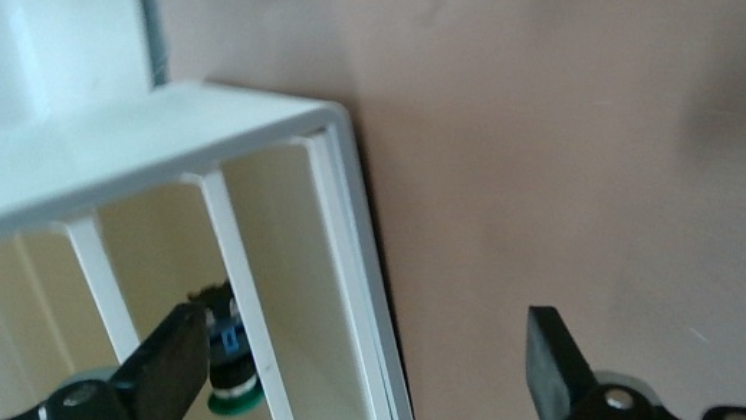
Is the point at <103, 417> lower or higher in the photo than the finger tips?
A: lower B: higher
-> A
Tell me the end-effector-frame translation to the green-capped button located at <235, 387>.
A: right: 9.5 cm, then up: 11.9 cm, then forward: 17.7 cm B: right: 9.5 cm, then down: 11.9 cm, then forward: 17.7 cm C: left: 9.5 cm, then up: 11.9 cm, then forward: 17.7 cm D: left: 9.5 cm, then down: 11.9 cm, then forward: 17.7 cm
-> D
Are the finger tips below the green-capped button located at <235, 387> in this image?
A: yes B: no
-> B
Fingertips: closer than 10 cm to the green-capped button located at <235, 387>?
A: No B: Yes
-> A
